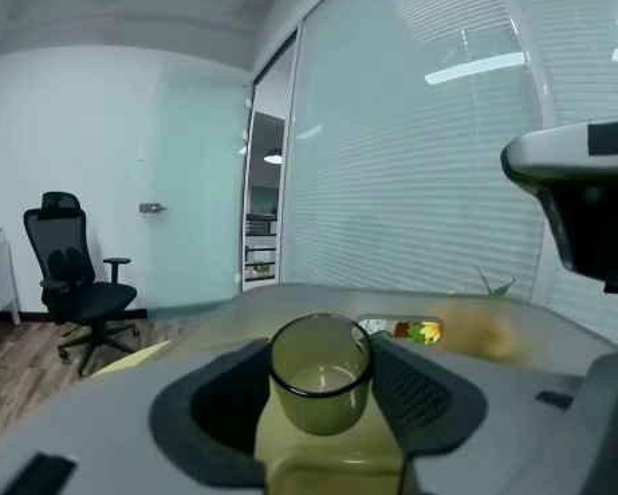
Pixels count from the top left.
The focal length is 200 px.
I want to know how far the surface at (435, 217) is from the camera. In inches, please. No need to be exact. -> 17 inches from the camera.
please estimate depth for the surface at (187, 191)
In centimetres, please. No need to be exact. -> It's 143 centimetres away.
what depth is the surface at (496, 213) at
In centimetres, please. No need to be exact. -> Maybe 32 centimetres.
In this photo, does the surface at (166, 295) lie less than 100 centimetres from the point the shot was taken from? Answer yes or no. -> No
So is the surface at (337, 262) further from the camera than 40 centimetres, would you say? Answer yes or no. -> Yes
